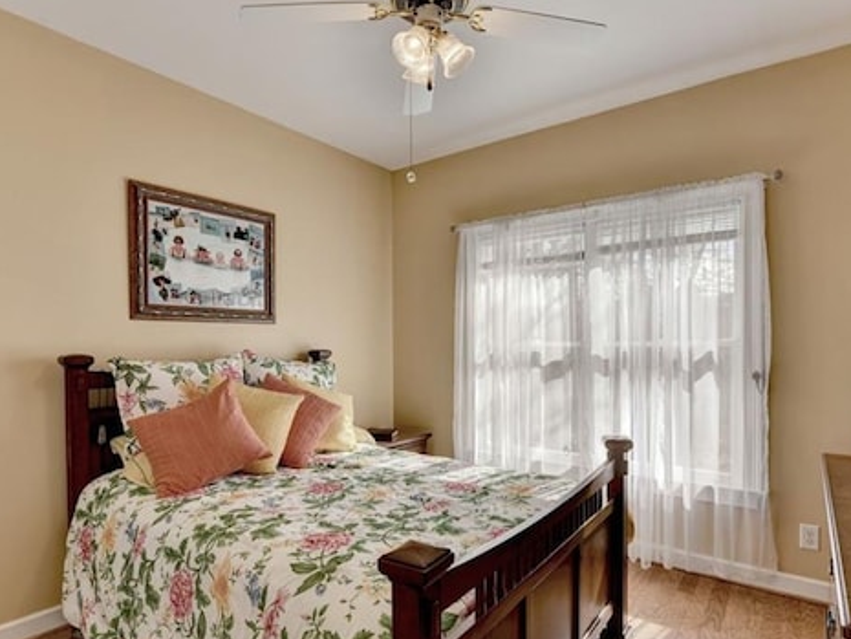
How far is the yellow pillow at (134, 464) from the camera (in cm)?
223.2
